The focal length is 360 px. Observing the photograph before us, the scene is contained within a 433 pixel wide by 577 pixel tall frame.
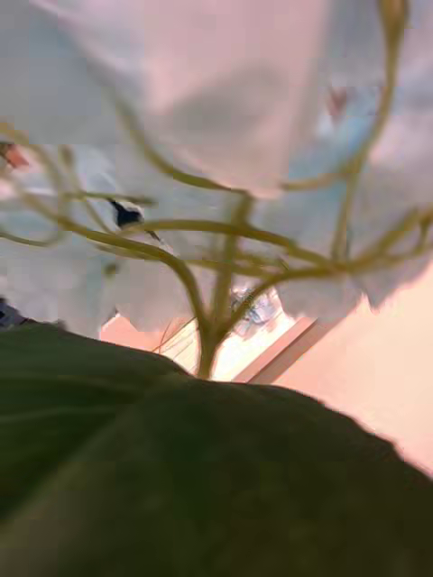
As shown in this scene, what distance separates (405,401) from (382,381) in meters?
0.034

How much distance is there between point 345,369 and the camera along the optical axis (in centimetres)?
44.2

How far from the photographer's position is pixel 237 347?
0.573 m

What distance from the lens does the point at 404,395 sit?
37.7cm

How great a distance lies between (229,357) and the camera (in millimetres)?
569

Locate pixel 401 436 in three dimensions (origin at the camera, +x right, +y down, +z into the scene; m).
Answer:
(0.190, 0.147, 0.350)

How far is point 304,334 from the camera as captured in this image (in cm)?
51.9

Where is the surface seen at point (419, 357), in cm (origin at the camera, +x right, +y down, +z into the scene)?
(23.3, 7.6, 39.4)

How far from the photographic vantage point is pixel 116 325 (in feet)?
2.186

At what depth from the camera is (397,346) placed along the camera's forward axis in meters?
0.420

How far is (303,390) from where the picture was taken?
0.457m

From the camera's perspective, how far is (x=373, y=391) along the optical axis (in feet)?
1.313

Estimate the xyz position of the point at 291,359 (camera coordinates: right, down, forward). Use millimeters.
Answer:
(114, 99, 504)
